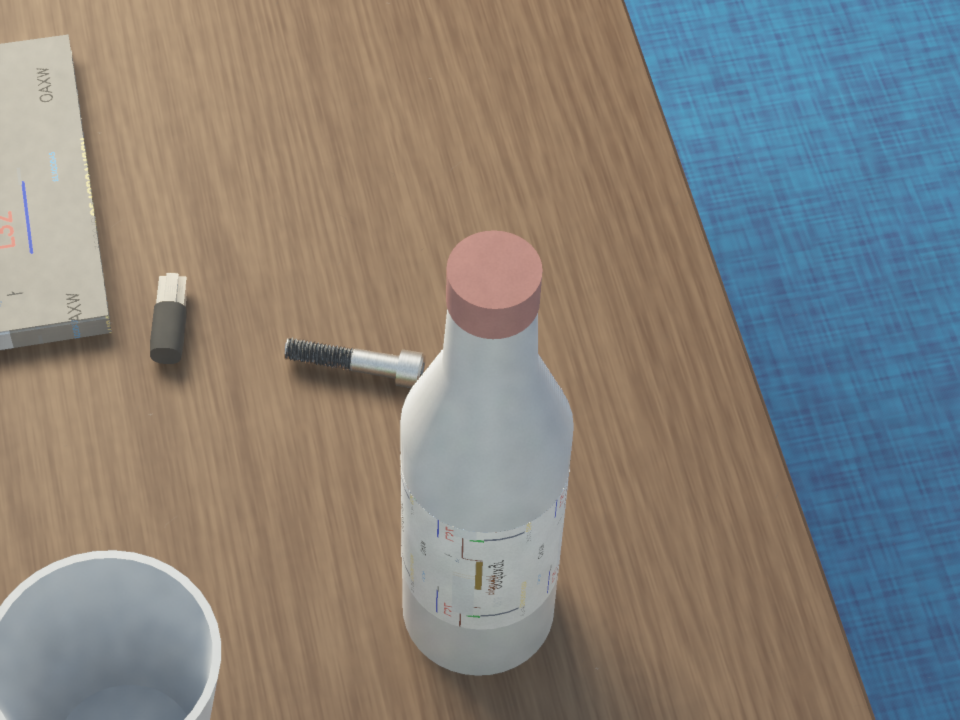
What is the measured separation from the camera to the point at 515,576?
2.764 ft

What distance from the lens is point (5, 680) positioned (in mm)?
830

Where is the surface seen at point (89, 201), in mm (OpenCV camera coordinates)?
(-169, -69, 1012)

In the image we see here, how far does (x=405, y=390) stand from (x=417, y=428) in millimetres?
186

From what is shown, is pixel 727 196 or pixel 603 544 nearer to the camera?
pixel 603 544

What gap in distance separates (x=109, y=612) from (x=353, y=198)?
0.821 ft

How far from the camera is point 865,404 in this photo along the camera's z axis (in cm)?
198.5

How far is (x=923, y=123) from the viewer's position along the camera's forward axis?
215.4 centimetres

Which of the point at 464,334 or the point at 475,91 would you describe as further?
the point at 475,91

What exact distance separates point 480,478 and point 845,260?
1.33m

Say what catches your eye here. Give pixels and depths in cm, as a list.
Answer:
- plug (169, 319): 97.8 cm
- bolt (359, 360): 97.0 cm

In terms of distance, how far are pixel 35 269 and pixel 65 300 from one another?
0.070 ft

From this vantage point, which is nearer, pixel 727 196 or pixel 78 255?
pixel 78 255

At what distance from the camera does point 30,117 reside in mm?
1037

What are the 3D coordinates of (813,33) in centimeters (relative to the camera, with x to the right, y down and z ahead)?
(31.6, -31.0, 221.1)

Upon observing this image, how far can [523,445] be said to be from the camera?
78.0 centimetres

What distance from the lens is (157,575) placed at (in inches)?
32.99

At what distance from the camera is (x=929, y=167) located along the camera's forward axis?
2.13m
